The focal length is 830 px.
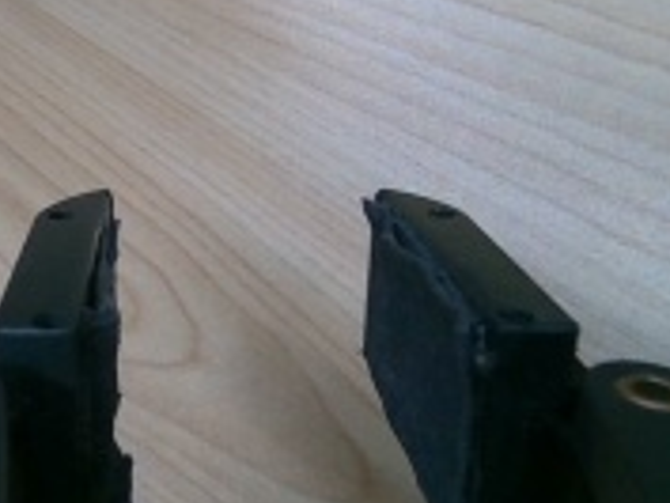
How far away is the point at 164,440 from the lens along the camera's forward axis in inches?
5.43

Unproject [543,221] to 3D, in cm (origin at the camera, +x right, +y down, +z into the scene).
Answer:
(3.3, -0.5, 14.4)

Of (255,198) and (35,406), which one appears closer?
(35,406)

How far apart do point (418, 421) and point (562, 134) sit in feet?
0.247

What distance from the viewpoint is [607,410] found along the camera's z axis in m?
0.072

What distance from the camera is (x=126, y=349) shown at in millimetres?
145

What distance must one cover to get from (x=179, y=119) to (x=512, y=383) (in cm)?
10.5

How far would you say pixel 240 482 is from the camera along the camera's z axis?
0.439 ft

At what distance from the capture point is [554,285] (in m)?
0.140

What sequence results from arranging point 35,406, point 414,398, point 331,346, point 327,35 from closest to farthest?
point 35,406 < point 414,398 < point 331,346 < point 327,35

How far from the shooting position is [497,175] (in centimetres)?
14.8

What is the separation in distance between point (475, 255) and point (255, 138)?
0.080 metres

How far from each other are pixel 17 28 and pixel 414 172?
0.099 metres

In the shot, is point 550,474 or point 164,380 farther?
point 164,380

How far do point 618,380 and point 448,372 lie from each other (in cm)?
1.4

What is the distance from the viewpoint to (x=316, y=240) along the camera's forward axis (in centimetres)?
14.8

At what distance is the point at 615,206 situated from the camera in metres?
0.143

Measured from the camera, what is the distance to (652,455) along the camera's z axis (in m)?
0.067

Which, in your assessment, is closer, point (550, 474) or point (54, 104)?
point (550, 474)

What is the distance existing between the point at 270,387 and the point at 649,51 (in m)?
0.087

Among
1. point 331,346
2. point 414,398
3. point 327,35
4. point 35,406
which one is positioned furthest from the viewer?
point 327,35

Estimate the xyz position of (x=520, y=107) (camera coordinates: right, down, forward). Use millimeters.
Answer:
(31, -25, 152)

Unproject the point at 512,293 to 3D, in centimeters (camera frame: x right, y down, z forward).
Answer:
(1.6, 0.4, 8.0)
